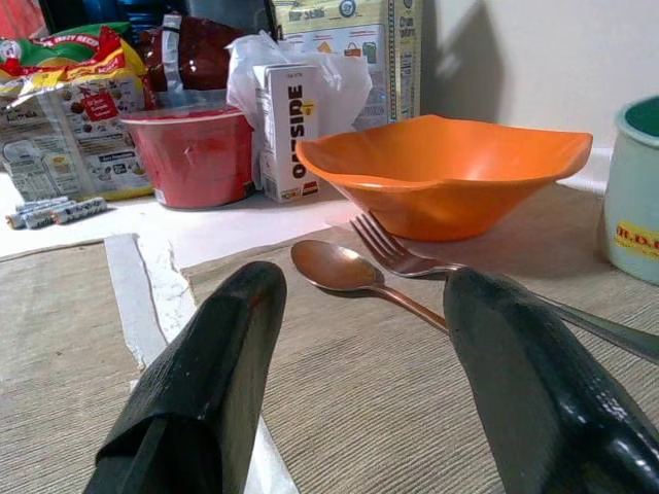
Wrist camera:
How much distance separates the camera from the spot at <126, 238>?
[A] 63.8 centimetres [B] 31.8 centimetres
B
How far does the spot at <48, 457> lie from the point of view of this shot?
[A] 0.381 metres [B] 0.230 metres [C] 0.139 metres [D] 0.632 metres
C
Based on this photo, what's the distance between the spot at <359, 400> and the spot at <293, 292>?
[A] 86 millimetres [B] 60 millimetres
A
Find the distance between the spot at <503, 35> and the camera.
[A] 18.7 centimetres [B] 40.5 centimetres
B
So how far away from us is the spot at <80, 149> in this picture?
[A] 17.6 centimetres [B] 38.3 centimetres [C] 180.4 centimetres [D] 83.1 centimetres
B
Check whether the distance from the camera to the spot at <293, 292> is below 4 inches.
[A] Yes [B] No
B
